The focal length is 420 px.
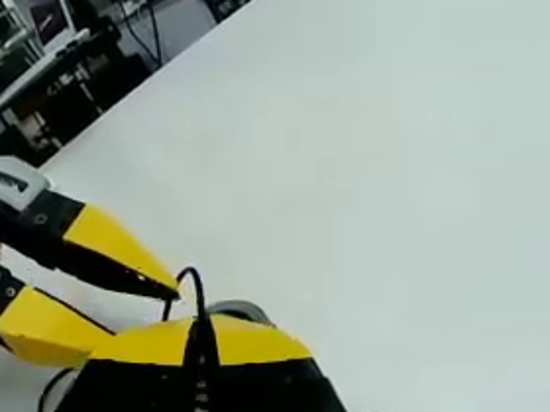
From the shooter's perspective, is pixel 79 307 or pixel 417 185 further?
pixel 79 307

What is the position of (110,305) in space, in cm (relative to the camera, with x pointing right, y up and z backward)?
(-8.9, -5.9, -21.7)

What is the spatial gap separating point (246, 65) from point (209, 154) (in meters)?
0.169

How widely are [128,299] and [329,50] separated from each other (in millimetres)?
276

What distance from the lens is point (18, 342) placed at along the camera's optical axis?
11.5 cm

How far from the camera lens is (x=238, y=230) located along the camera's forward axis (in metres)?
0.225

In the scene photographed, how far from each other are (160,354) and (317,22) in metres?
0.431

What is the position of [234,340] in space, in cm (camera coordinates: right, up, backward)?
(-0.9, -3.3, -9.9)

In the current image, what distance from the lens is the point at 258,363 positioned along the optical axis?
0.088 m

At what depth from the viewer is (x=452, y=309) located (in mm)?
134

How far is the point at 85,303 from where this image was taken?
0.228m

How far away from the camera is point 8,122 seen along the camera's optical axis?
9.790 feet

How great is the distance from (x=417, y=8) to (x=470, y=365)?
0.326 meters

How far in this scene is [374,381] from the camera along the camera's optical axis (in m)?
0.128

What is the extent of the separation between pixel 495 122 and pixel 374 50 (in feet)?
0.518

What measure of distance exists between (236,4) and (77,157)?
5.873 feet

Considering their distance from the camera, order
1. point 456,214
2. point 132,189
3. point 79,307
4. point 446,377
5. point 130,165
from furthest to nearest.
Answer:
point 130,165 > point 132,189 > point 79,307 > point 456,214 > point 446,377

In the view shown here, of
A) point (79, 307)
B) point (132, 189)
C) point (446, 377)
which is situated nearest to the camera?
point (446, 377)

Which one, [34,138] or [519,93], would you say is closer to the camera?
[519,93]

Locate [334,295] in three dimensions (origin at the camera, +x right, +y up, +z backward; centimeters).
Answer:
(2.5, -3.6, -16.4)

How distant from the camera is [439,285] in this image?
0.144m

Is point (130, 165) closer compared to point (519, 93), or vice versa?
point (519, 93)

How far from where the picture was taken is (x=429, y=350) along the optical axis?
0.418 ft
